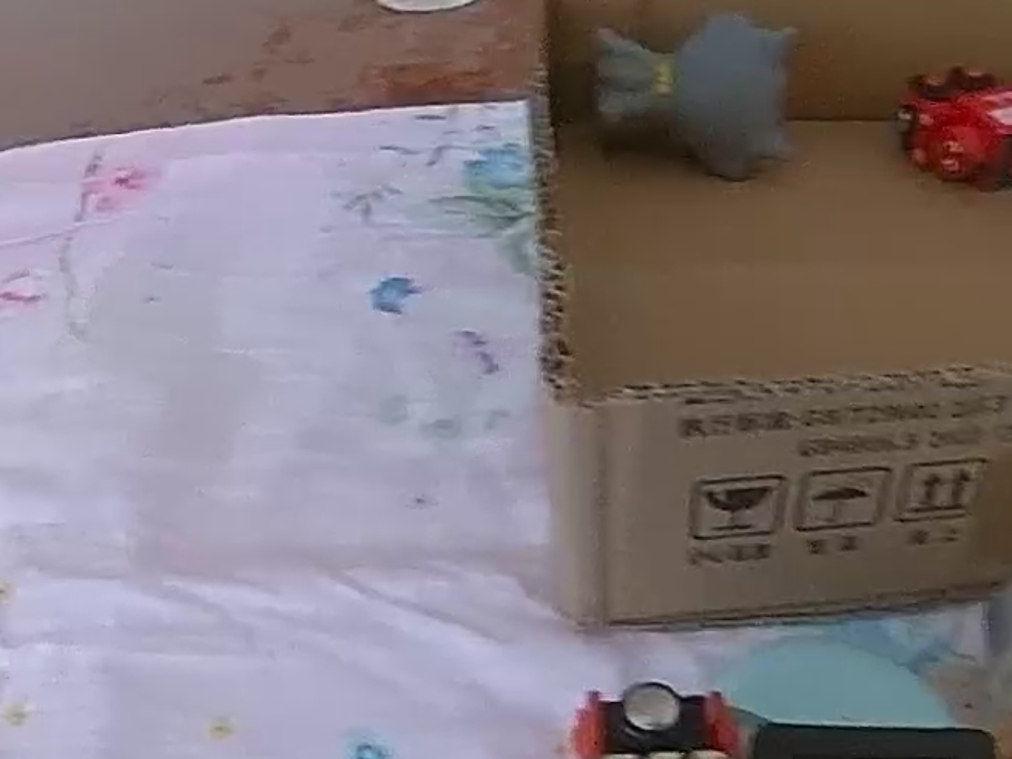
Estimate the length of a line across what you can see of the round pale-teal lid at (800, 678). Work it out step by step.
Real size ≈ 4.6 cm
Endpoints: (716, 677), (923, 681)
Size in the image = √((923 - 716)² + (681 - 677)²) = 207 px
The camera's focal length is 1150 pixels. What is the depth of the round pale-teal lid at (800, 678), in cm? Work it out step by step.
Distance = focal length × real size / size in the image = 1150 × 4.6 / 207 = 25.6 cm
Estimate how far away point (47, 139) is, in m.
0.459
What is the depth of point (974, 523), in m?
0.262
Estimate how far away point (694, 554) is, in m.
0.258
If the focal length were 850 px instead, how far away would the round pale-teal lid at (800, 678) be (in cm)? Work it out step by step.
Distance = focal length × real size / size in the image = 850 × 4.6 / 207 = 18.9 cm
